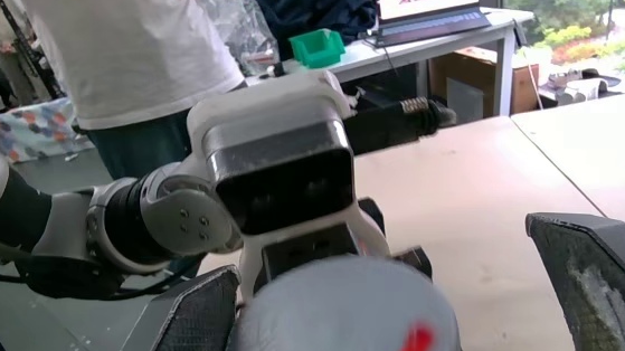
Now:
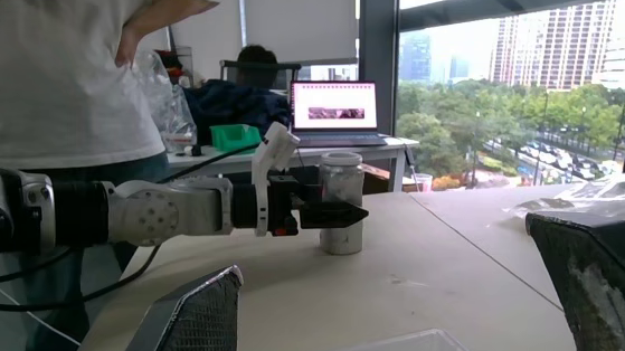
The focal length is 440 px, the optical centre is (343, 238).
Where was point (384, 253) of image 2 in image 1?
[471, 228]
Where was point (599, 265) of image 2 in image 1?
on the gripper
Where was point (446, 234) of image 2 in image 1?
[556, 185]
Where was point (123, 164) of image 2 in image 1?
hidden
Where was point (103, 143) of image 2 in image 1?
[183, 86]
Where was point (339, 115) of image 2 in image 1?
out of view
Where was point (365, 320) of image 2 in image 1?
out of view
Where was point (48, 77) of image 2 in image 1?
[117, 28]
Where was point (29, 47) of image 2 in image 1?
[92, 0]
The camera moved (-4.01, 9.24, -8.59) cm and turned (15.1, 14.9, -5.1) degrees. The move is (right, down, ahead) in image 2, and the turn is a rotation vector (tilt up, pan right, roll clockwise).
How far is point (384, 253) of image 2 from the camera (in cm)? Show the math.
In image 1: (471, 228)
Lens distortion: small
With the camera's turn undone = (471, 228) rotated by (-15.1, -14.9, 5.1) degrees = (350, 351)
Parallax in y = 351 - 253 = 98 px
Pixels from centre = 351 - 238 = 113 px
Depth = (focal length * move down - pixels from centre * move ahead) / parallax = (440 * 9.24 - 113 * (-8.59)) / 98 = (4065.6 - (-970.67)) / 98 = 5036.27 / 98 = 51.4 cm
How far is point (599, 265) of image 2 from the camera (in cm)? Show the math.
In image 1: it moves with the camera, so can't triangulate
Depth ≈ 7.4 cm
